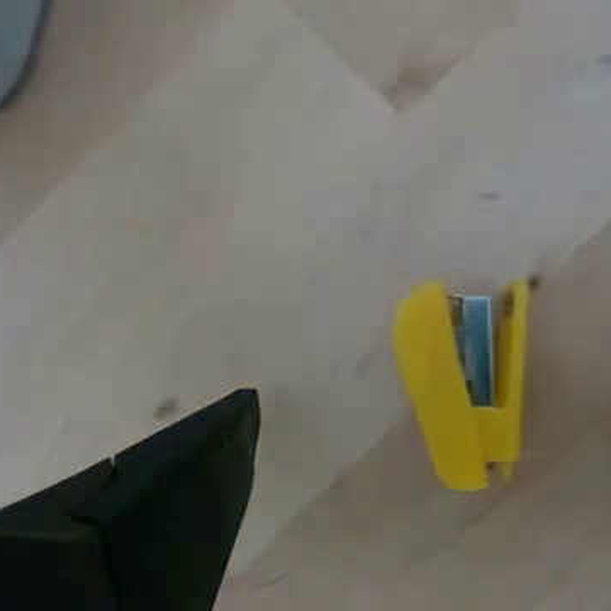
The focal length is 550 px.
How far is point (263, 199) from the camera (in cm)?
12.0
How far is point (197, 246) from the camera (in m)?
0.121
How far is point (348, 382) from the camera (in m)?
0.117
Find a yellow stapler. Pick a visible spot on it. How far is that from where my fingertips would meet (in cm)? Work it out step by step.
Where the fingertips would meet: at (438, 407), depth ~ 11.0 cm
Yellow stapler: at (455, 389), depth ~ 9.9 cm
Forward = object depth - fingertip depth = 9.9 - 11.0 = -1.1 cm
Right of the fingertips ~ 0.2 cm
Down from the fingertips ~ -0.5 cm
Total distance = sqrt(forward**2 + right**2 + down**2) = sqrt((-1.1)**2 + 0.2**2 + (-0.5)**2) = 1.2 cm
